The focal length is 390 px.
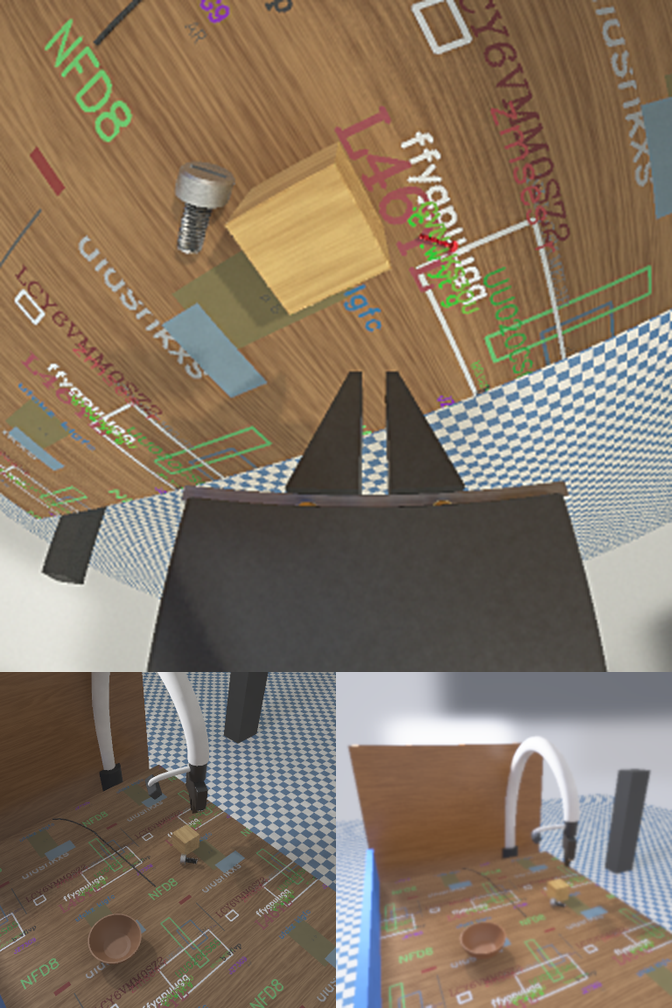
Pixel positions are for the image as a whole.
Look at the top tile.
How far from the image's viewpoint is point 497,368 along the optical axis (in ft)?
0.928

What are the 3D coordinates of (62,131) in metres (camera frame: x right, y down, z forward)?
(-0.169, -0.122, 0.176)

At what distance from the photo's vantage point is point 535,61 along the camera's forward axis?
150mm

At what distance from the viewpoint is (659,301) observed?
9.34 inches

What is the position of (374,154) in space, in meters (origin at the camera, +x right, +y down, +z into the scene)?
(0.019, -0.096, 0.191)

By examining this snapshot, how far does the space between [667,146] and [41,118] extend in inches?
15.46

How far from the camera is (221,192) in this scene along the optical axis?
182mm

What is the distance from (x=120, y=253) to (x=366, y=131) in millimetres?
171

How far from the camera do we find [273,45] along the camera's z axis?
156mm

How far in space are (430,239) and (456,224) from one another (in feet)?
0.060

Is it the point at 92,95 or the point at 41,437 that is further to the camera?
the point at 41,437

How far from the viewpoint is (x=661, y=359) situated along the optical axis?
4.217ft

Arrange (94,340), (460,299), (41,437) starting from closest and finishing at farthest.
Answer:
(460,299) < (94,340) < (41,437)

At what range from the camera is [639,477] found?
6.349 feet

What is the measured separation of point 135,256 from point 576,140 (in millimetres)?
279

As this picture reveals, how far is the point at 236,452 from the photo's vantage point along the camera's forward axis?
0.356m

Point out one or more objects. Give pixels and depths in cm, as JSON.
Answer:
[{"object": "bolt", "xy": [450, 245], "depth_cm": 21.7}, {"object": "block", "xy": [311, 230], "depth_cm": 16.2}]

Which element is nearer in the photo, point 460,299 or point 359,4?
point 359,4
